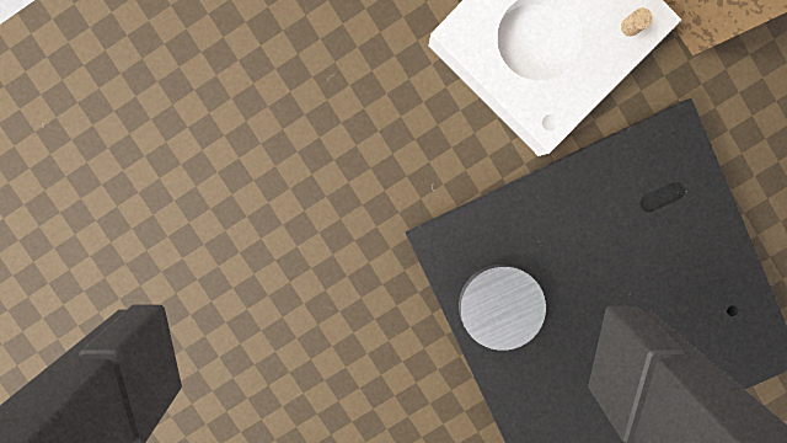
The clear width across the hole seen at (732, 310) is 6 mm.
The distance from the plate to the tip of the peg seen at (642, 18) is 9 mm.
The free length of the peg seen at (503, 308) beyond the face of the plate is 6 mm.
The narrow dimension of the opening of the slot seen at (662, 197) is 9 mm.
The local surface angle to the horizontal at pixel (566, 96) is 0°.
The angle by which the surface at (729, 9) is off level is 90°.
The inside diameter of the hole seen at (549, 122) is 8 mm.
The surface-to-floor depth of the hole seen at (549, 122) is 4 mm.
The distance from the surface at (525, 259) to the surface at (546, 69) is 95 mm.
